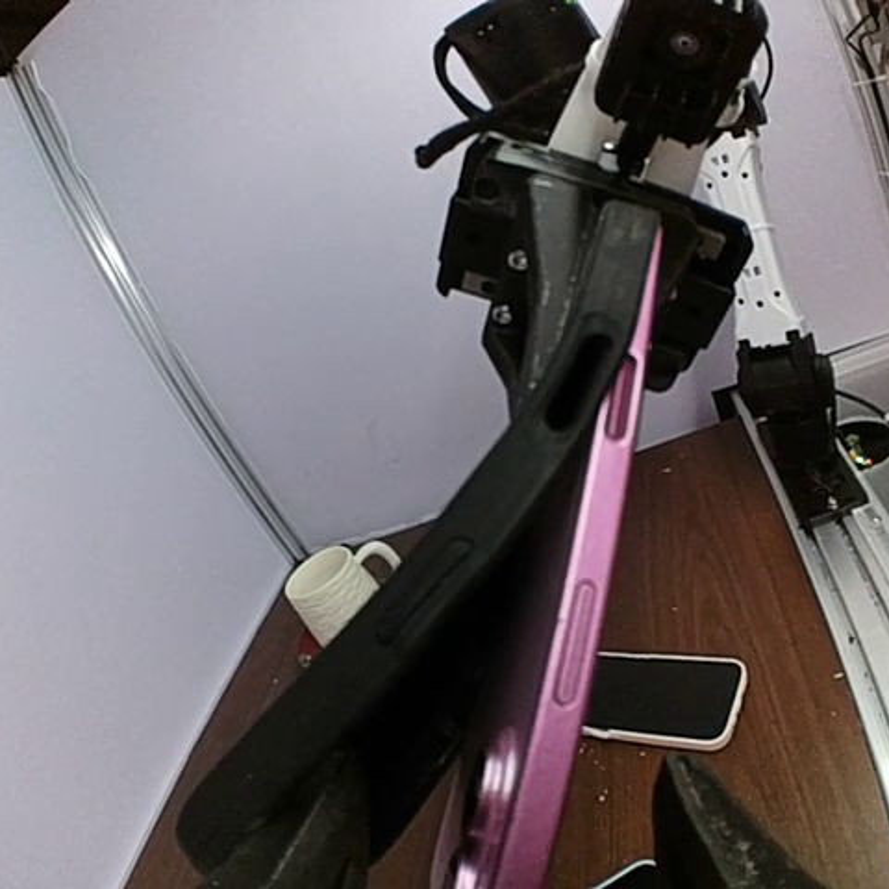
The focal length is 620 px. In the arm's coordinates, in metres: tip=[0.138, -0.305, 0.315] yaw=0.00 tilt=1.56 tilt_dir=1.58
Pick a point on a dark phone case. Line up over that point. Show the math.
Dark phone case: at (367, 699)
Where the gripper would land: (513, 786)
Gap right in the picture ≈ -0.006 m
Gap up in the picture ≈ -0.004 m
Picture right, in the arm's axes = (cos(yaw), sin(yaw)) = (cos(0.00), sin(0.00)) = (1.000, 0.000)
Picture up, in the arm's axes = (-sin(yaw), cos(yaw)) = (0.000, 1.000)
Move = gap right * picture right + gap up * picture up = -0.006 * (1.000, 0.000) + (-0.004) * (0.000, 1.000) = (-0.006, -0.004) m
Goal = tip + move = (0.138, -0.305) + (-0.006, -0.004) = (0.132, -0.309) m
Distance to move = sqrt((-0.006)^2 + (-0.004)^2) = 0.007 m
Lined up before moving (within 0.02 m)? 0.007 < 0.02, so yes
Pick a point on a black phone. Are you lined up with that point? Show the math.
Black phone: at (671, 702)
Where the gripper would land: (513, 786)
Gap right in the picture ≈ -0.009 m (measured in the arm's xy plane; from this camera angle, the point appears right of the landing spot)
Gap up in the picture ≈ 0.252 m
Picture right, in the arm's axes = (cos(yaw), sin(yaw)) = (cos(0.00), sin(0.00)) = (1.000, 0.000)
Picture up, in the arm's axes = (-sin(yaw), cos(yaw)) = (0.000, 1.000)
Move = gap right * picture right + gap up * picture up = -0.009 * (1.000, 0.000) + 0.252 * (0.000, 1.000) = (-0.009, 0.252) m
Goal = tip + move = (0.138, -0.305) + (-0.009, 0.252) = (0.129, -0.053) m
Distance to move = sqrt((-0.009)^2 + 0.252^2) = 0.252 m
Lined up (within 0.02 m)? 0.252 >= 0.02, so no
